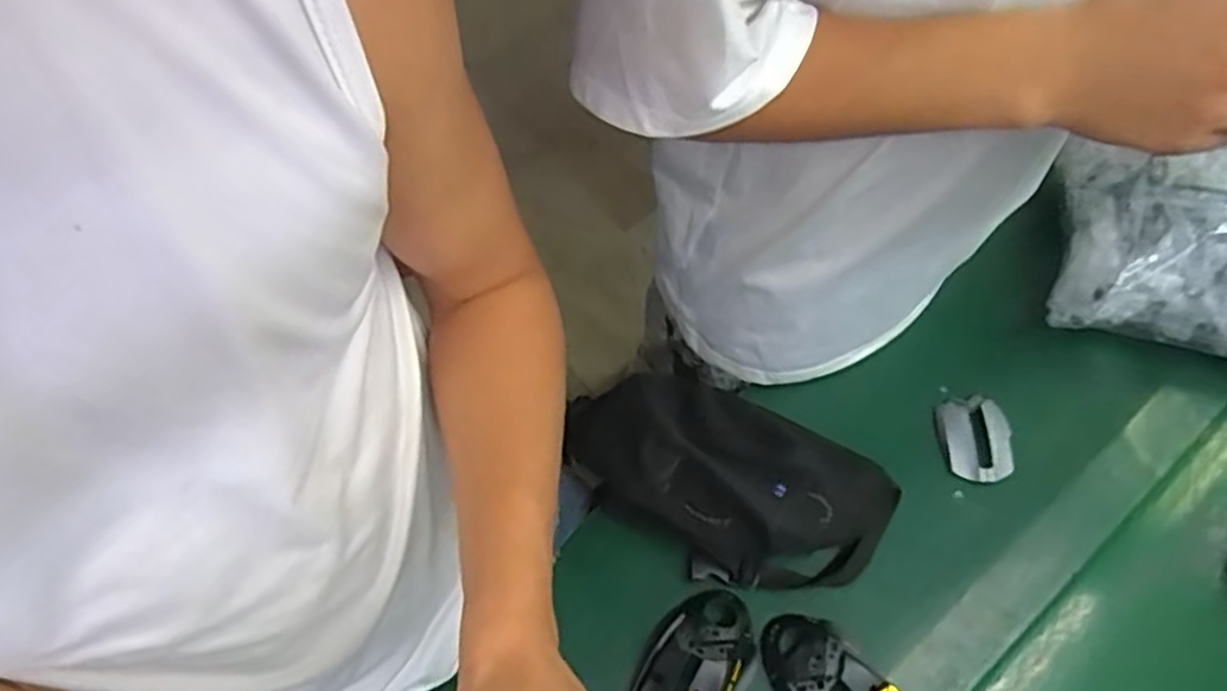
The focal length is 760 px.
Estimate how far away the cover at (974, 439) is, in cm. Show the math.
Opposite edges: (975, 394), (975, 483)
Real size ≈ 8.0 cm
Apparent size = 483 - 394 = 89 px
Depth = focal length * real size / apparent size = 760 * 8.0 / 89 = 68.3 cm
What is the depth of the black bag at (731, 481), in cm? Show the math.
Opposite edges: (566, 409), (871, 558)
Real size ≈ 28.5 cm
Apparent size = sqrt((871 - 566)^2 + (558 - 409)^2) = 339 px
Depth = focal length * real size / apparent size = 760 * 28.5 / 339 = 63.9 cm
